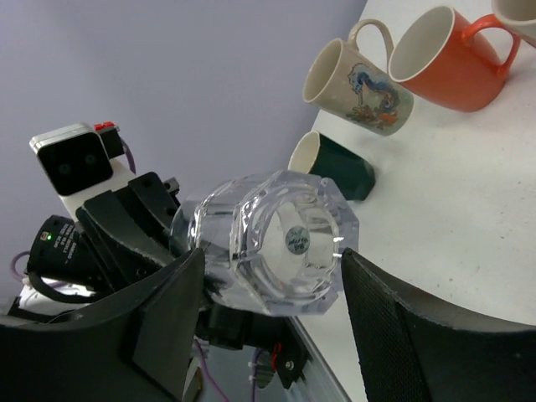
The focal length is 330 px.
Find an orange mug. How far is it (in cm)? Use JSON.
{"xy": [444, 60], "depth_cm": 31.1}
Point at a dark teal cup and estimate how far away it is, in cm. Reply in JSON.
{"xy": [316, 155], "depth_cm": 43.5}
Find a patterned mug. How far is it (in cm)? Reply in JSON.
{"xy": [345, 84], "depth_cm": 42.1}
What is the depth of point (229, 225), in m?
0.149
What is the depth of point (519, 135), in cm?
31.6
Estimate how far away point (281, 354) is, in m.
0.526
